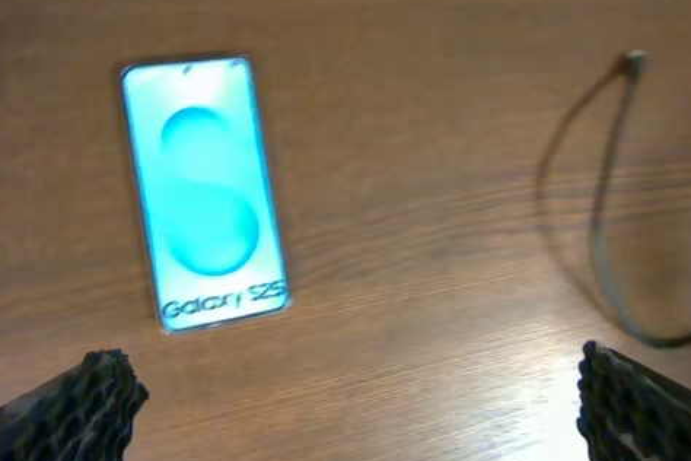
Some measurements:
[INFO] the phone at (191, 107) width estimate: 2.8 inches
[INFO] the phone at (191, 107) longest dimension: 5.9 inches
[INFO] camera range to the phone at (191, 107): 10.5 inches
